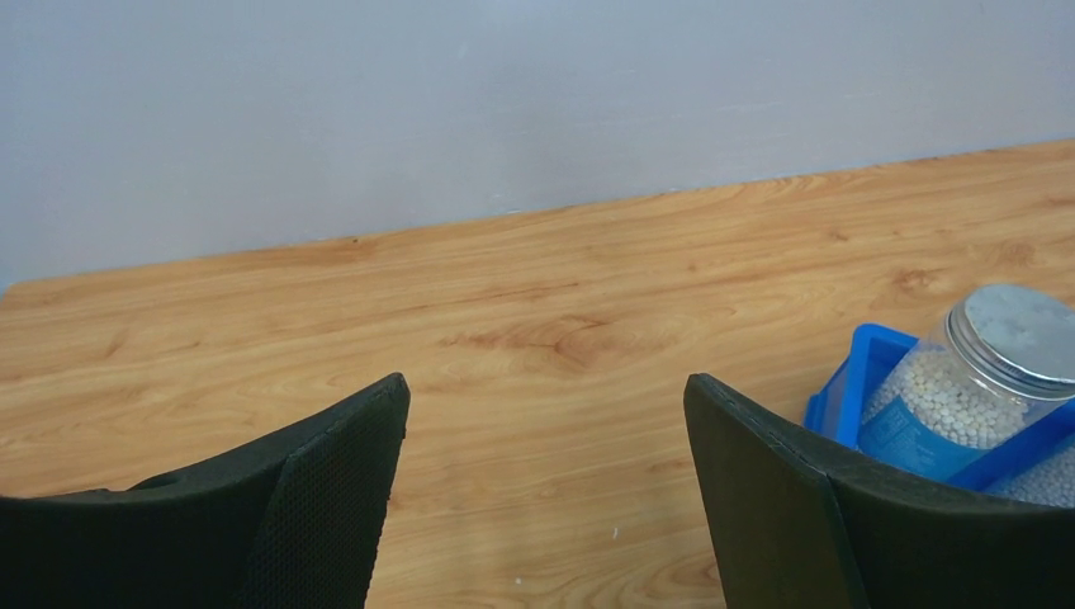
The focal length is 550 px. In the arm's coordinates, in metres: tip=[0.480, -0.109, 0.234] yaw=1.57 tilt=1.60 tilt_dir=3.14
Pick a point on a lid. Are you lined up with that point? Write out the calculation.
Lid: at (1009, 322)
Where the gripper would land if lowered vertically: (546, 593)
Offset right in the picture ≈ 0.207 m
Offset up in the picture ≈ 0.075 m
Picture right, in the arm's axes = (cos(yaw), sin(yaw)) = (cos(1.57), sin(1.57)) = (0.001, 1.000)
Picture up, in the arm's axes = (-sin(yaw), cos(yaw)) = (-1.000, 0.001)
Move = offset right · picture right + offset up · picture up = 0.207 · (0.001, 1.000) + 0.075 · (-1.000, 0.001) = (-0.075, 0.207) m
Target = tip + move = (0.480, -0.109) + (-0.075, 0.207) = (0.405, 0.098) m
Length of the move = √((-0.075)² + 0.207²) = 0.220 m
Lined up (within 0.02 m)? 0.220 ≥ 0.02, so no
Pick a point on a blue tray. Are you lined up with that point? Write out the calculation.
Blue tray: at (879, 343)
Where the gripper would land if lowered vertically: (546, 593)
Offset right in the picture ≈ 0.197 m
Offset up in the picture ≈ 0.119 m
Picture right, in the arm's axes = (cos(yaw), sin(yaw)) = (cos(1.57), sin(1.57)) = (0.001, 1.000)
Picture up, in the arm's axes = (-sin(yaw), cos(yaw)) = (-1.000, 0.001)
Move = offset right · picture right + offset up · picture up = 0.197 · (0.001, 1.000) + 0.119 · (-1.000, 0.001) = (-0.119, 0.197) m
Target = tip + move = (0.480, -0.109) + (-0.119, 0.197) = (0.361, 0.088) m
Length of the move = √((-0.119)² + 0.197²) = 0.230 m
Lined up (within 0.02 m)? 0.230 ≥ 0.02, so no
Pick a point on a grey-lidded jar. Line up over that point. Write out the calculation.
Grey-lidded jar: at (983, 377)
Where the gripper would land if lowered vertically: (546, 593)
Offset right in the picture ≈ 0.194 m
Offset up in the picture ≈ 0.056 m
Picture right, in the arm's axes = (cos(yaw), sin(yaw)) = (cos(1.57), sin(1.57)) = (0.001, 1.000)
Picture up, in the arm's axes = (-sin(yaw), cos(yaw)) = (-1.000, 0.001)
Move = offset right · picture right + offset up · picture up = 0.194 · (0.001, 1.000) + 0.056 · (-1.000, 0.001) = (-0.056, 0.194) m
Target = tip + move = (0.480, -0.109) + (-0.056, 0.194) = (0.424, 0.085) m
Length of the move = √((-0.056)² + 0.194²) = 0.202 m
Lined up to begin with (within 0.02 m)? 0.202 ≥ 0.02, so no
